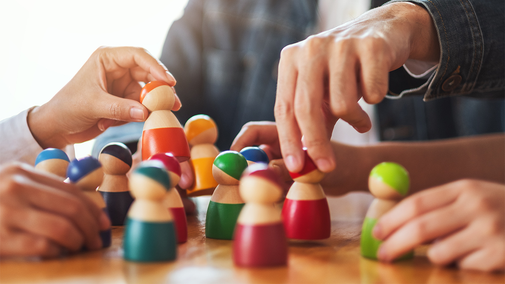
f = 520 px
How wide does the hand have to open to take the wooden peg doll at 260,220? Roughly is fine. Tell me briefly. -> Close to 4 cm.
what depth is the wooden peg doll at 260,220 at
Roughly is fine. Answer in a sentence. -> I'd estimate 44 cm.
